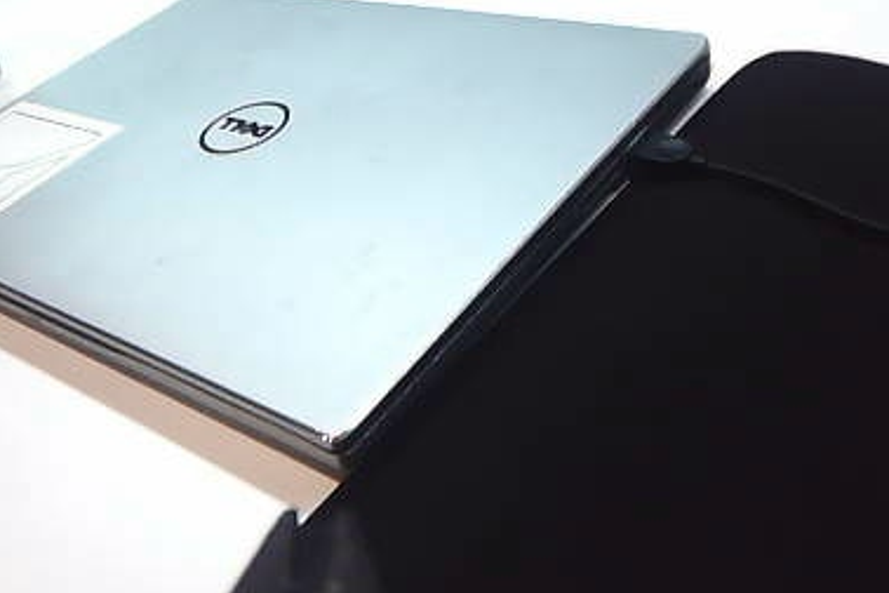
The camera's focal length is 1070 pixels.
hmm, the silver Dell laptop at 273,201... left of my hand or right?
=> Left.
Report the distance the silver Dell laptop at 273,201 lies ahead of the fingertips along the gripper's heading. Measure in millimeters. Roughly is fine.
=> Approximately 262 mm.
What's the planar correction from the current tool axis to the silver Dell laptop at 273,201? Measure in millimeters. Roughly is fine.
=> 51 mm to the left, then 144 mm down.
